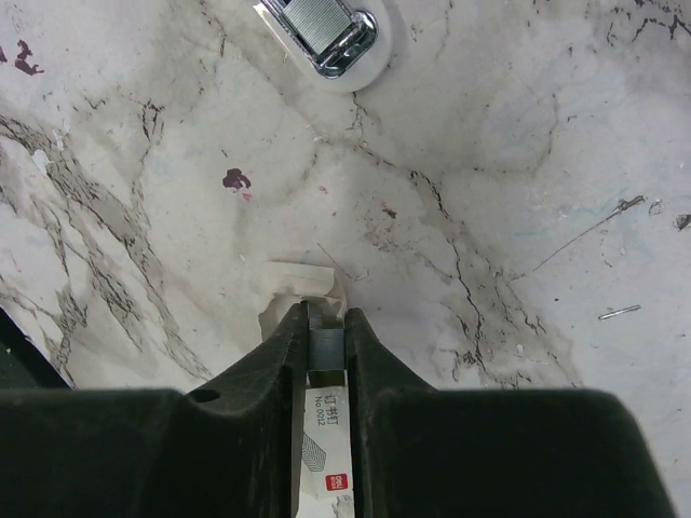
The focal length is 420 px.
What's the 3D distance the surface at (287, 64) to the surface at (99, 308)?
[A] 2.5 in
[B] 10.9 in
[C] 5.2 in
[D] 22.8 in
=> [C]
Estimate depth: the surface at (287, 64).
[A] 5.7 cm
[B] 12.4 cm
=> [B]
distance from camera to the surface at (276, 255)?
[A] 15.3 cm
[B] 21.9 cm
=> [A]
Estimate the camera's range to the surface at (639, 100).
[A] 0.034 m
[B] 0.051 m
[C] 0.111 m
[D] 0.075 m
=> [C]
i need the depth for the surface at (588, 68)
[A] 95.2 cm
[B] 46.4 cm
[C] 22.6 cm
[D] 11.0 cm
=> [D]
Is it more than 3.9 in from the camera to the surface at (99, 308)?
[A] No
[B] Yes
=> [B]
